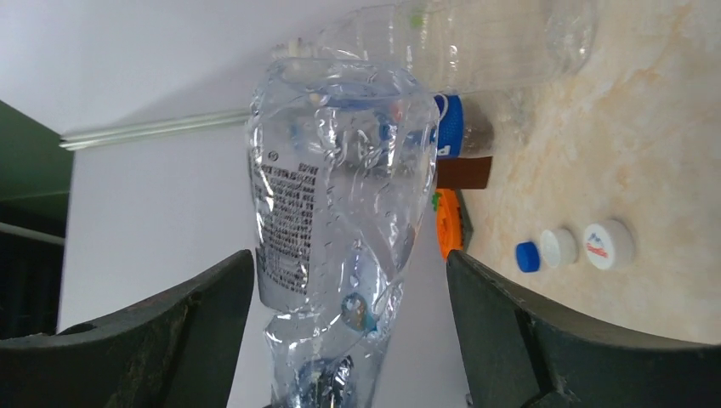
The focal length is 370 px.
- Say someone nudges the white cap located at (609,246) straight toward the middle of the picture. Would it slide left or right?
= left
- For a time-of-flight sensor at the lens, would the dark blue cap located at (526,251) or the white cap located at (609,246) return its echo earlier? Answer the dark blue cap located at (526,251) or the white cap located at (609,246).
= the white cap
